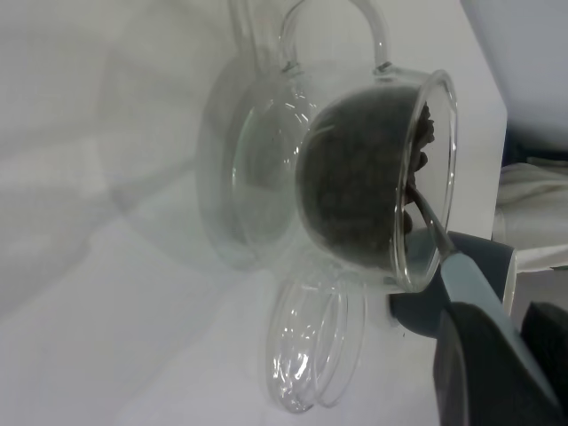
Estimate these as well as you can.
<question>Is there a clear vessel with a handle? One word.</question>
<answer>Yes</answer>
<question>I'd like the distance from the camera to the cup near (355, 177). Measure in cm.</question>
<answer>20.5 cm.</answer>
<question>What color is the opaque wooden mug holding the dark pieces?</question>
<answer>The vessel holding the dark pieces is not opaque wood; it is clear and see-through.</answer>
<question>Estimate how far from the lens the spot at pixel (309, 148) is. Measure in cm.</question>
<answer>22.7 cm.</answer>
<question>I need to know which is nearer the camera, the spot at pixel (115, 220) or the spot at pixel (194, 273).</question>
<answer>The spot at pixel (115, 220).</answer>
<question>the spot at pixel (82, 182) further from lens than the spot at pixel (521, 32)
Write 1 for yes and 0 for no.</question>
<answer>0</answer>
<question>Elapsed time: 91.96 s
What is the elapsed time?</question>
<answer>The elapsed time is 91.96 s.</answer>
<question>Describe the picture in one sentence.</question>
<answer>A tool with a light blue-grey handle reaches into a clear, handled cup of dark pieces on a white surface, with a clear round lid-like piece and a dark cup nearby.</answer>
